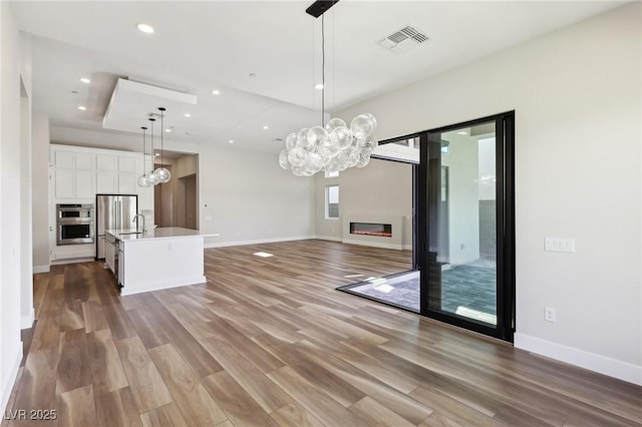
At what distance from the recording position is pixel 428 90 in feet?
12.2

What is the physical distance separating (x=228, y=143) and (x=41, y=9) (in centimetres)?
752

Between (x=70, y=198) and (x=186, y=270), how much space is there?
170 inches

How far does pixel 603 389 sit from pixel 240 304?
12.5 feet

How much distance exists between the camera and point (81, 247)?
736 cm

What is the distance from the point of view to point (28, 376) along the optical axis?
2.42 meters

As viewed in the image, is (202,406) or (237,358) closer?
(202,406)

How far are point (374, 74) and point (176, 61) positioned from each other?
7.58 feet

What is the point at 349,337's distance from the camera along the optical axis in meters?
3.19

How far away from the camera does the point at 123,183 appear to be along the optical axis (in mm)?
7992

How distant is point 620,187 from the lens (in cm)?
245

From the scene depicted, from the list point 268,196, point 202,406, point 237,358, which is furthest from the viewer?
point 268,196

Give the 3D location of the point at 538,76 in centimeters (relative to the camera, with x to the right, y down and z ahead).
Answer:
(206, -130, 286)

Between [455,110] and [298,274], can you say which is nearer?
[455,110]

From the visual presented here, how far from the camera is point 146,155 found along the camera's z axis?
8.35 meters

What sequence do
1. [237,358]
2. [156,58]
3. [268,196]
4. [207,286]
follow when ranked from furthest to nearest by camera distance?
1. [268,196]
2. [207,286]
3. [156,58]
4. [237,358]

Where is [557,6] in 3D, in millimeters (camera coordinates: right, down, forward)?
(1907, -1672, 2436)

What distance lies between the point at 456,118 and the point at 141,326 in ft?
14.2

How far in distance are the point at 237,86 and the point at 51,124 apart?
643cm

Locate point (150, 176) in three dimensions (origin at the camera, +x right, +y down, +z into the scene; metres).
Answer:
(-3.41, -0.73, 6.04)

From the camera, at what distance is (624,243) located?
2.44m

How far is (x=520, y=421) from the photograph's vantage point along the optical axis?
1926mm

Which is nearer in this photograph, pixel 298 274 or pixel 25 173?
pixel 25 173
